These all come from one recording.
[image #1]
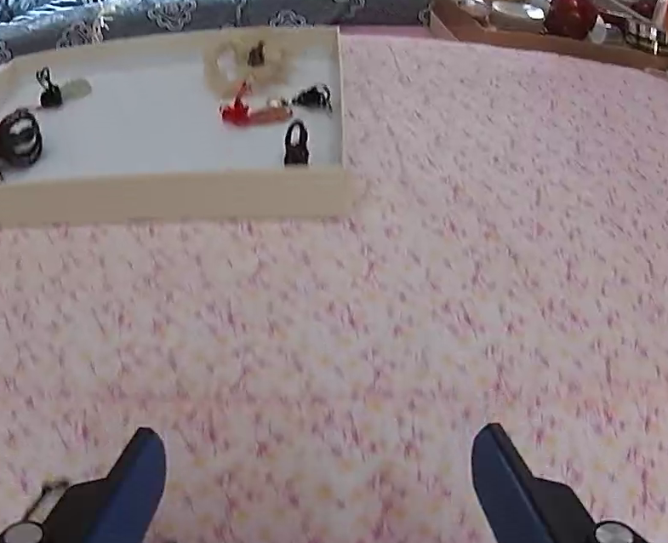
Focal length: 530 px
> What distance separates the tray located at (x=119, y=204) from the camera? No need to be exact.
Depth: 279 millimeters.
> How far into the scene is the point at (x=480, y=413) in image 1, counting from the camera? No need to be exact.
Close to 203 millimeters.
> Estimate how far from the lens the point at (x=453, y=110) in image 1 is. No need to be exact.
Somewhere near 396 millimeters.
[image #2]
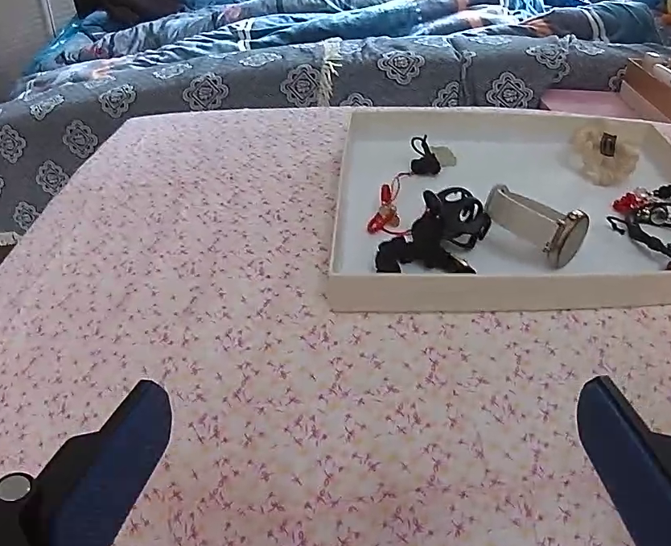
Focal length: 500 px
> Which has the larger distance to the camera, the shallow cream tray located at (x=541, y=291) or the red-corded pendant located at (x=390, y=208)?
Farther: the red-corded pendant
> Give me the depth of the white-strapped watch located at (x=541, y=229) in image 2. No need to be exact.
Roughly 320 millimeters from the viewpoint.
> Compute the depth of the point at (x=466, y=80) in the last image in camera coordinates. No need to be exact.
Around 806 millimeters.
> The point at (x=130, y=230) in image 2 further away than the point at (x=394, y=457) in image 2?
Yes.
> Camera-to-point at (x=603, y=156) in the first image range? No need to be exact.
Depth: 355 millimeters.
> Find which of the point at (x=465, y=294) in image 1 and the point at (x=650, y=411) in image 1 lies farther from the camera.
Probably the point at (x=465, y=294) in image 1.
